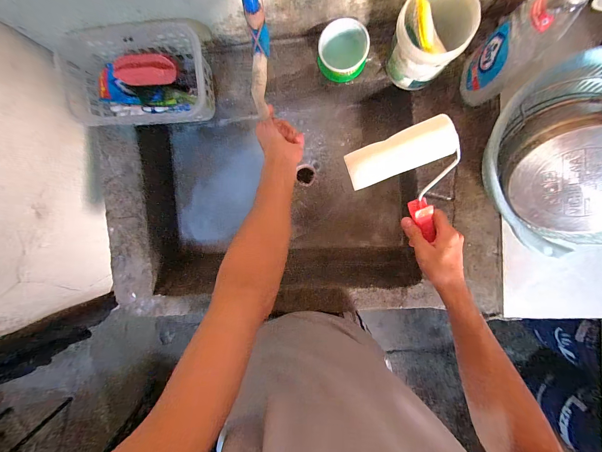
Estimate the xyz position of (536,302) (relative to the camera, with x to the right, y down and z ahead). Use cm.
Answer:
(47.8, 15.5, 52.4)

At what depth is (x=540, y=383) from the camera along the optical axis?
3.603 ft

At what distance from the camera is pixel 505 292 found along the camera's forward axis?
537 mm

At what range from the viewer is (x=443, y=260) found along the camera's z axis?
1.207 feet

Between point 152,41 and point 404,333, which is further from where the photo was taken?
point 404,333

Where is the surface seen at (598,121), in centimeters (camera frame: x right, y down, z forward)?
(39.1, -13.7, 34.0)

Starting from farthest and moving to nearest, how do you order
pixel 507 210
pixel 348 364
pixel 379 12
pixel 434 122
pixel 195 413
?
pixel 379 12 > pixel 507 210 > pixel 348 364 > pixel 434 122 > pixel 195 413

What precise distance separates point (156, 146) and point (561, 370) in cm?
163.2

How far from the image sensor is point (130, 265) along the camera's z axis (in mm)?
614

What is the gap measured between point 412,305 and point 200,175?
646mm

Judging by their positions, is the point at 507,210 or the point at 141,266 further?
the point at 141,266

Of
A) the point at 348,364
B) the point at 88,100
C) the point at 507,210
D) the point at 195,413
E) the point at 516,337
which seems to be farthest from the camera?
the point at 516,337

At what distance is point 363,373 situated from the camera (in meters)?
0.331

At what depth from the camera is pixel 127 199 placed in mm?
614

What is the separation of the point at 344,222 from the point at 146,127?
544 millimetres

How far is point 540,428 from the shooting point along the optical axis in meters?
0.303

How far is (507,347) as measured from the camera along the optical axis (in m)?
1.258

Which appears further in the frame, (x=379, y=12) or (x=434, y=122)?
(x=379, y=12)

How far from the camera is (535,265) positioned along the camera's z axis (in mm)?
524

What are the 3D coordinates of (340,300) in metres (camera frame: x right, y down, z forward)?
(0.089, 0.167, 0.582)

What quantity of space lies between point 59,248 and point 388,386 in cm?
92.7

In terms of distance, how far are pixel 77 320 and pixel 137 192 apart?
635mm

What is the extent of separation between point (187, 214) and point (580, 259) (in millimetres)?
920
